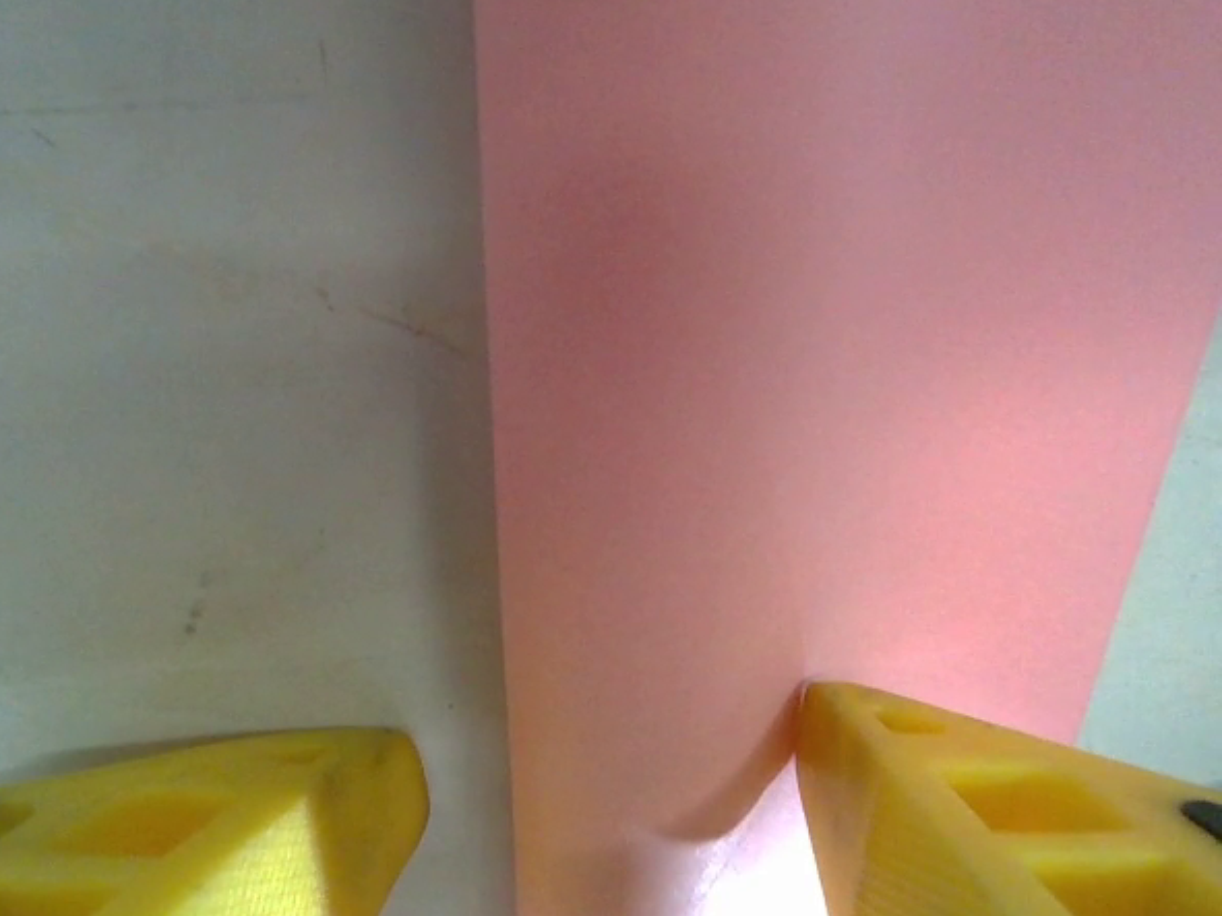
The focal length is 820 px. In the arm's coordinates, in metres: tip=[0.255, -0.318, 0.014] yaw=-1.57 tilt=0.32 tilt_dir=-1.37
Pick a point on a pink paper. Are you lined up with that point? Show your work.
Pink paper: pixel (857, 205)
Where the gripper would land: (572, 720)
Gap right in the picture ≈ 0.028 m
Gap up in the picture ≈ 0.057 m
Picture right, in the arm's axes = (cos(yaw), sin(yaw)) = (cos(-1.57), sin(-1.57)) = (0.001, -1.000)
Picture up, in the arm's axes = (-sin(yaw), cos(yaw)) = (1.000, 0.001)
Move = gap right * picture right + gap up * picture up = 0.028 * (0.001, -1.000) + 0.057 * (1.000, 0.001) = (0.057, -0.028) m
Target = tip + move = (0.255, -0.318) + (0.057, -0.028) = (0.312, -0.346) m
Distance to move = sqrt(0.057^2 + (-0.028)^2) = 0.064 m
Lined up (within 0.02 m)? 0.064 >= 0.02, so no
